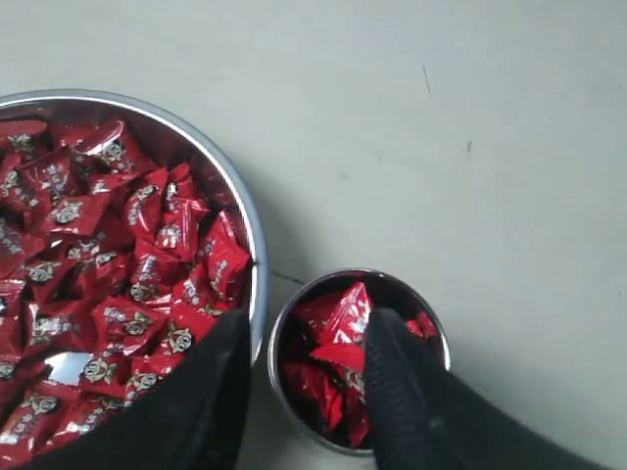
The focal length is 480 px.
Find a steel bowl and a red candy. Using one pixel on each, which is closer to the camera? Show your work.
Steel bowl: pixel (170, 139), depth ≈ 27.3 cm
Red candy: pixel (127, 325), depth ≈ 23.6 cm
Comparison: 23.6 < 27.3
Closer: red candy
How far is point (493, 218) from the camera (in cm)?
28.8
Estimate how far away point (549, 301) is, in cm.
26.8
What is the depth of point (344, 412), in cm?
17.6
